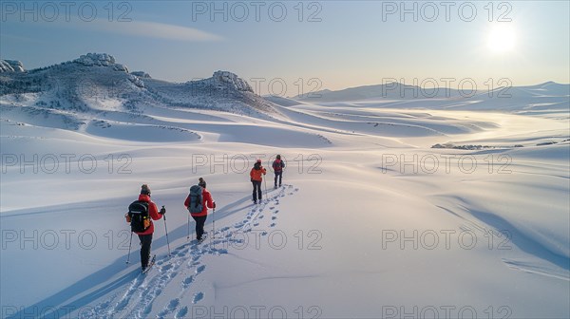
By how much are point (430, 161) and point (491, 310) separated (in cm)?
1609

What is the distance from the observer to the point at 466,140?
45781 mm

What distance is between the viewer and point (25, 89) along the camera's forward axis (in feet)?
157

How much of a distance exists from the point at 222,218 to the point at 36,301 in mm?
4181

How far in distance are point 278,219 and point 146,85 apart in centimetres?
6541

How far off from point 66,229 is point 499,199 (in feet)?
41.3

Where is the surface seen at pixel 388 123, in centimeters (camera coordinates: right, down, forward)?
(1867, -645, 5738)

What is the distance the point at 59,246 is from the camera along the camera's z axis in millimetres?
6719

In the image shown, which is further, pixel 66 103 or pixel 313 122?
pixel 313 122

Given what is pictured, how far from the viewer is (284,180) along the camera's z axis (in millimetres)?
13180

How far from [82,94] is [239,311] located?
55.5 metres

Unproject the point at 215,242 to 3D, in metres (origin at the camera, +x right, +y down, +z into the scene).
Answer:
(-1.54, 1.83, 6.97)

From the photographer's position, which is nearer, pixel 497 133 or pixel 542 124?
pixel 497 133

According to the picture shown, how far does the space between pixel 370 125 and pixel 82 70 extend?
5500 cm

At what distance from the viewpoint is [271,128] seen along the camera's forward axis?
39.5 metres

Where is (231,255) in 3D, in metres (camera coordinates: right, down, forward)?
(-1.07, 1.92, 6.30)

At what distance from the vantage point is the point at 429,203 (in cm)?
1036

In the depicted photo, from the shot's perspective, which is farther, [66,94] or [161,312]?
[66,94]

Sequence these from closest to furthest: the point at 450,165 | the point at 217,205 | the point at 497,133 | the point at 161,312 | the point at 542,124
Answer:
the point at 161,312, the point at 217,205, the point at 450,165, the point at 497,133, the point at 542,124

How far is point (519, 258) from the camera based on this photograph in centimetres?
682

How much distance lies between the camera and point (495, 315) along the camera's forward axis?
16.1ft

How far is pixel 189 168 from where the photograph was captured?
56.4 feet

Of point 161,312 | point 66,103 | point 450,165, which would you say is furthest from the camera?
point 66,103
